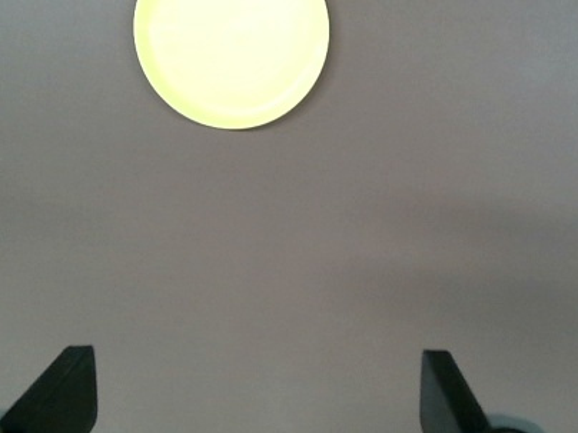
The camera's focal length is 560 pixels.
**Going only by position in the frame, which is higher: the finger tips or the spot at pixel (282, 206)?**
the spot at pixel (282, 206)

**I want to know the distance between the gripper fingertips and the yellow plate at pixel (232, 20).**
approximately 423 millimeters

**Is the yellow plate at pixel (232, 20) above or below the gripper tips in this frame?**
above

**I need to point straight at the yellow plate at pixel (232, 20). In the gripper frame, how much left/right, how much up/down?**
52 millimeters left and 152 millimeters up

